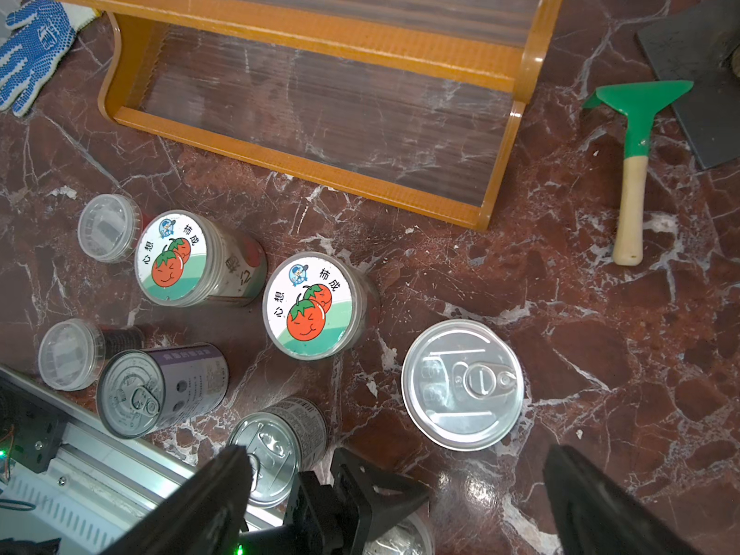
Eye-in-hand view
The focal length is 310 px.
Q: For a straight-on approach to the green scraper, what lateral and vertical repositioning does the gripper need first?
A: right 8.1 in; up 3.9 in
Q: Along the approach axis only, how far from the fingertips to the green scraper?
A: approx. 9.6 in
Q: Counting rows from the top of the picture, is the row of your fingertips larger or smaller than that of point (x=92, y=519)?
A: smaller
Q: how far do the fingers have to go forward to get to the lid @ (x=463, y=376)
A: approx. 3.6 in
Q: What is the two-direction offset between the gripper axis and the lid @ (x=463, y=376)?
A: right 1.6 in; down 2.1 in
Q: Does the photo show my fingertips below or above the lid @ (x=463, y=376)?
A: below
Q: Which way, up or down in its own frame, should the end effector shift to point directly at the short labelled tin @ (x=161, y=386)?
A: down
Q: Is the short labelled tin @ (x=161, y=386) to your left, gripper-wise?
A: yes
